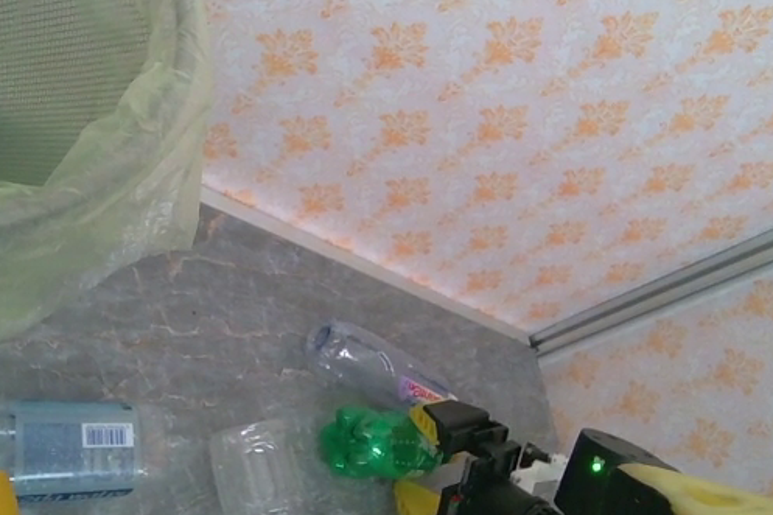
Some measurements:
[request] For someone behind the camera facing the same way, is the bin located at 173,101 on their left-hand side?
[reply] Yes
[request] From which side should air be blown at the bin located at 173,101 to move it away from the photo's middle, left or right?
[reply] Right
